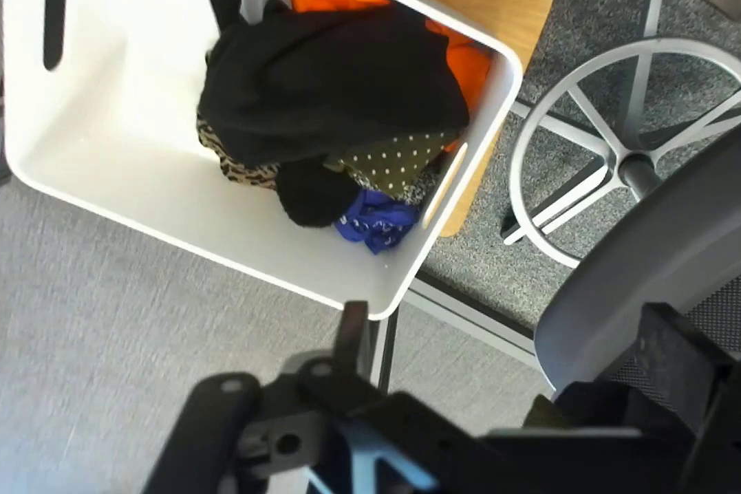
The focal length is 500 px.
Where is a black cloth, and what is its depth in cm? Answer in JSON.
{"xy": [329, 82], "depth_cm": 44.9}
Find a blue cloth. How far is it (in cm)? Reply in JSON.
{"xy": [378, 219], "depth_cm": 57.4}
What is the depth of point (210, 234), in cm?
52.0
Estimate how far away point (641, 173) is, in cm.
102.8
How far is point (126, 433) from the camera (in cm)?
231.8
